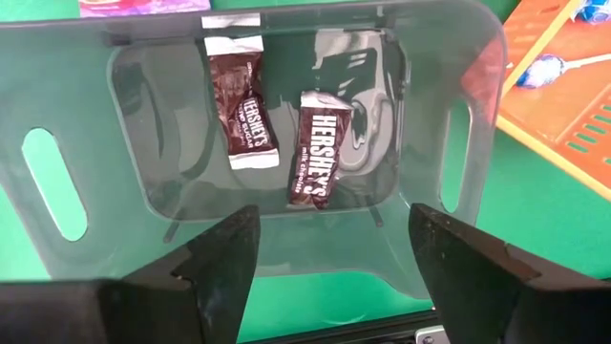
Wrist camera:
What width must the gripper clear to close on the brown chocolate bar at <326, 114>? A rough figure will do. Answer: 3 cm
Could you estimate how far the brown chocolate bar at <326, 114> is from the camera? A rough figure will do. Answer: 19 cm
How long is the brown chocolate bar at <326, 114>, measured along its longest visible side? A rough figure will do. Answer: 7 cm
